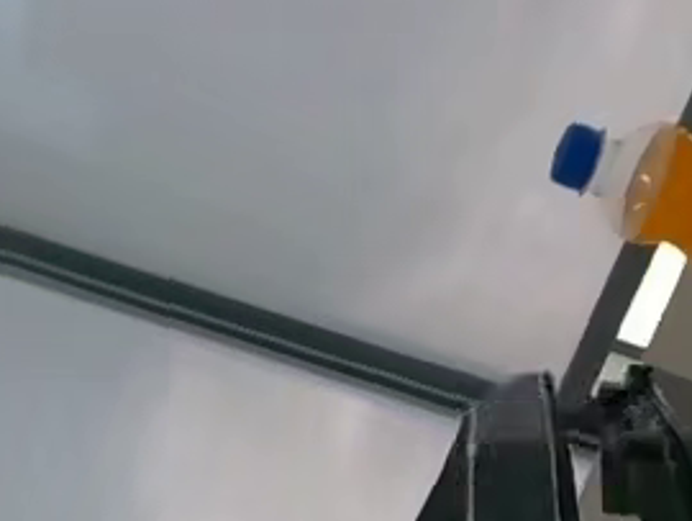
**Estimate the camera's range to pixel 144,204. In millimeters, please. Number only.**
871

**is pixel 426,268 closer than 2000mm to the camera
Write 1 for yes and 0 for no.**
1

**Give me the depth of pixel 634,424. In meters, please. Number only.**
0.081

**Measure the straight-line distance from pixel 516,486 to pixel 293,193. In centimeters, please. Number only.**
79.0

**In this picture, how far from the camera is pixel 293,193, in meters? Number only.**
0.856

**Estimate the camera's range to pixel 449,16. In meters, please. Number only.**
0.790

